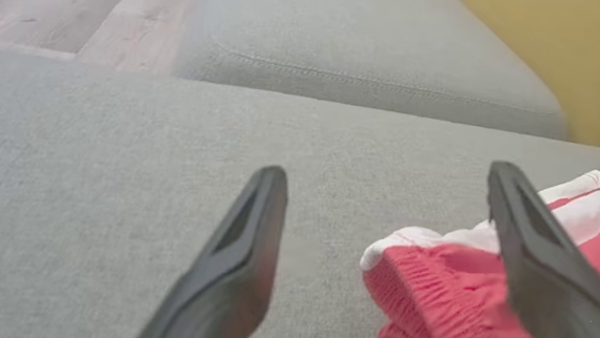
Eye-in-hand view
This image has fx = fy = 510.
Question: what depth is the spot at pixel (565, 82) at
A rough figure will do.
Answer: The spot at pixel (565, 82) sits about 0.78 meters away.

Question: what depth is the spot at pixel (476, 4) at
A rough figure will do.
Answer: The spot at pixel (476, 4) sits about 1.14 meters away.

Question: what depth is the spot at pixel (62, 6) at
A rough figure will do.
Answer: The spot at pixel (62, 6) sits about 1.46 meters away.

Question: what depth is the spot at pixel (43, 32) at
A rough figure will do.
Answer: The spot at pixel (43, 32) sits about 1.30 meters away.

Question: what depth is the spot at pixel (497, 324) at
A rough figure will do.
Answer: The spot at pixel (497, 324) sits about 0.17 meters away.

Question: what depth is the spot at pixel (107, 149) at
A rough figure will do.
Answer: The spot at pixel (107, 149) sits about 0.34 meters away.

